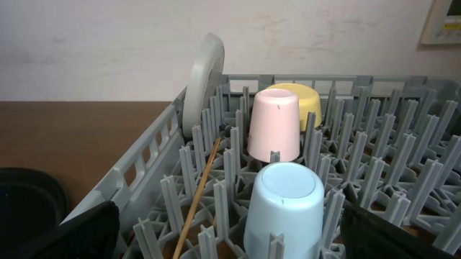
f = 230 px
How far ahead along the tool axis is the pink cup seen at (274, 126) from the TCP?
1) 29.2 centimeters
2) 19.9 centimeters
2

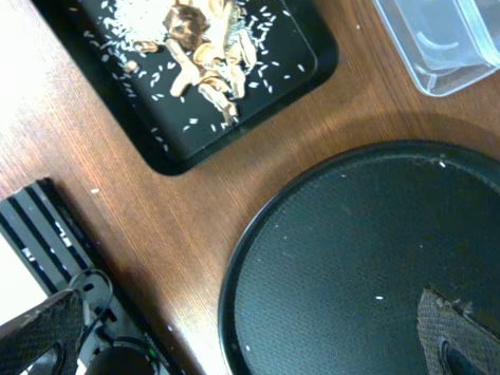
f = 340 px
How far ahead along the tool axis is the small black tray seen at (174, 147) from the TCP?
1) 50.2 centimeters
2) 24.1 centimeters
2

